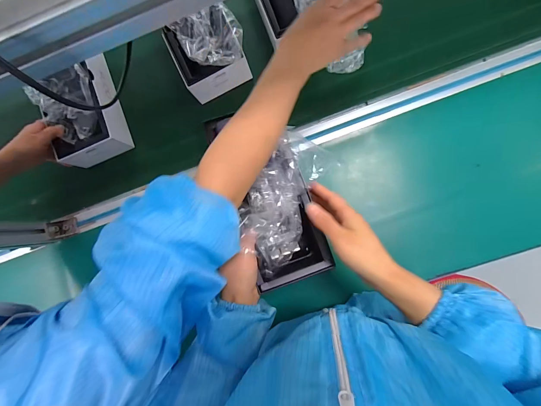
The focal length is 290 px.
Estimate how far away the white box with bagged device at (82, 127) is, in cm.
56.5
